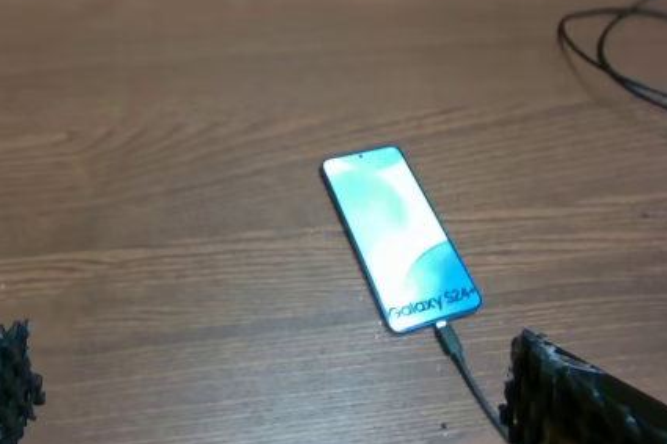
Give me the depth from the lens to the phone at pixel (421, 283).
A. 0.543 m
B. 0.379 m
B. 0.379 m
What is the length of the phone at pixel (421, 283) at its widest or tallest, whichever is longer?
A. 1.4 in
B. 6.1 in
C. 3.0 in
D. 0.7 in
B. 6.1 in
